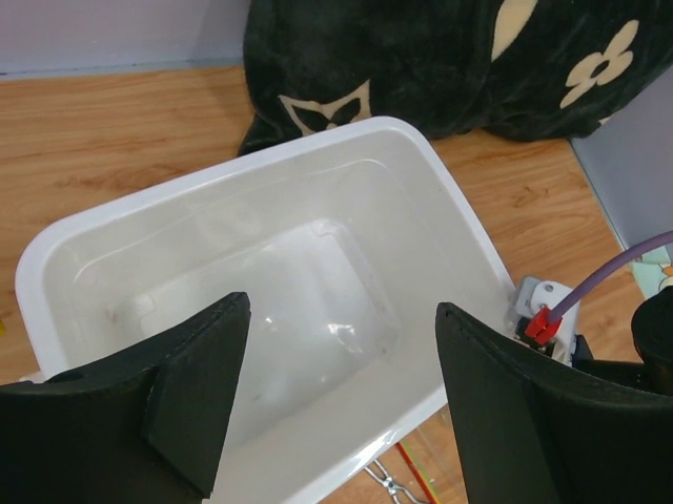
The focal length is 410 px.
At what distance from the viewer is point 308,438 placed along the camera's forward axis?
14.10 inches

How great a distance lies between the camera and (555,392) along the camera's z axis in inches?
2.74

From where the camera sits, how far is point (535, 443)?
0.07 metres

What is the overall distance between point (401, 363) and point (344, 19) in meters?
0.37

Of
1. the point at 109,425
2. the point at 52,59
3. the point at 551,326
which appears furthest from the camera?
the point at 52,59

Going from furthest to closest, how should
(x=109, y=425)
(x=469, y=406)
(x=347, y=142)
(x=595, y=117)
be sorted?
(x=595, y=117), (x=347, y=142), (x=469, y=406), (x=109, y=425)

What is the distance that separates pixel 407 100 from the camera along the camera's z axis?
1.459 ft

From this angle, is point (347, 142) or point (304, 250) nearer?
point (347, 142)

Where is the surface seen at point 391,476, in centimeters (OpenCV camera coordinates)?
(5.4, 24.4, 45.0)

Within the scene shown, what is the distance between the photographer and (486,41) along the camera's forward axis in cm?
39.7

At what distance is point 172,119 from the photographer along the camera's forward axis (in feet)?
1.61

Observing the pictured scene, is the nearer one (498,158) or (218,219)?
(218,219)

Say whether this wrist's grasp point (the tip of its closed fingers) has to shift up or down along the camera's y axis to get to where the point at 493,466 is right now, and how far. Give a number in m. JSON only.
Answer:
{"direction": "down", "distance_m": 0.029}

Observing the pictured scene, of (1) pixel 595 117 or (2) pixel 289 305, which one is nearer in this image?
(2) pixel 289 305

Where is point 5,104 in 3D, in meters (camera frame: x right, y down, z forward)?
(-0.358, -0.161, 0.431)

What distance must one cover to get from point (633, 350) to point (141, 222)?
704mm

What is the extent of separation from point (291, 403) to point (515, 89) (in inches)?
16.75

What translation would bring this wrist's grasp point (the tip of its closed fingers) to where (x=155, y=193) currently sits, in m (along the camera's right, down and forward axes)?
(-0.127, -0.061, 0.129)

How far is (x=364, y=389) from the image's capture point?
1.486 ft

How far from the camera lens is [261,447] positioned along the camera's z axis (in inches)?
16.27

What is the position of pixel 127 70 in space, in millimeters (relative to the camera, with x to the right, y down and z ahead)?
(-259, -223, 489)

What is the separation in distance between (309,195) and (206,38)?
0.27 m

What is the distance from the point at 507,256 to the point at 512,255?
1.0 centimetres

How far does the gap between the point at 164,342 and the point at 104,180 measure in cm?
42.0

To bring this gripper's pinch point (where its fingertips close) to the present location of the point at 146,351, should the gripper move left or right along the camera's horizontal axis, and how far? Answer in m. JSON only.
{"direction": "left", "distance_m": 0.043}

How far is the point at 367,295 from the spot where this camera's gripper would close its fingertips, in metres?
0.36

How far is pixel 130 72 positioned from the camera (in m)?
0.49
